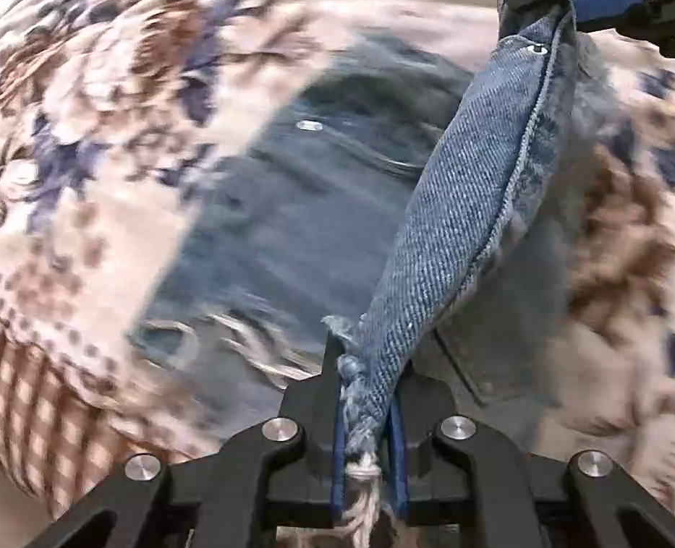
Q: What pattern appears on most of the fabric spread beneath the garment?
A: It has a floral pattern in brown and blue on a cream background.
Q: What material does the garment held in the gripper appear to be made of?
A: Blue denim
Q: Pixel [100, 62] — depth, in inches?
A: Around 13.1 in.
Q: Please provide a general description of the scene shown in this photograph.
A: A black gripper with blue-lined jaws is holding the frayed edge of a blue denim garment. The rest of the denim lies on a cream fabric decorated with brown and blue flowers, and part of the garment is lifted toward the upper right. A brown and white checked section of fabric is visible at the lower left.
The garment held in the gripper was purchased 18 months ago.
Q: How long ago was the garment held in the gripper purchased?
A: 18 months ago
